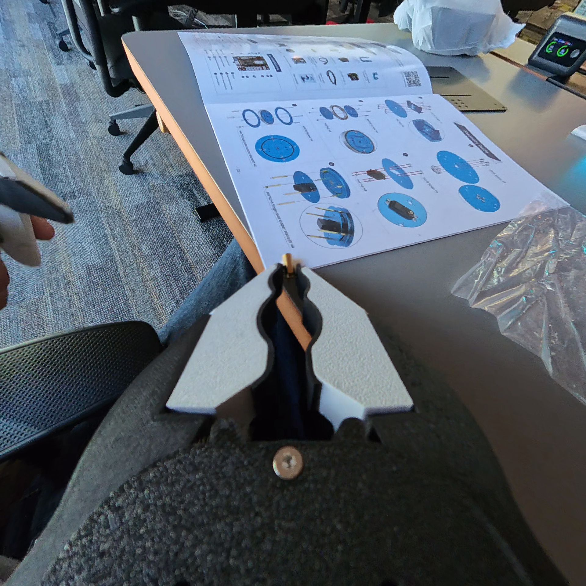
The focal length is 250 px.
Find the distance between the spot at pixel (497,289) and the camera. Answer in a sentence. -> The spot at pixel (497,289) is at a depth of 16.5 centimeters.
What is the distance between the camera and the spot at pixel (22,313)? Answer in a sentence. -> The z-distance from the camera to the spot at pixel (22,313) is 86.5 centimeters.
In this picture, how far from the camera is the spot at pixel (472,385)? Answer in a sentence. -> The spot at pixel (472,385) lies at roughly 13.1 centimeters from the camera.
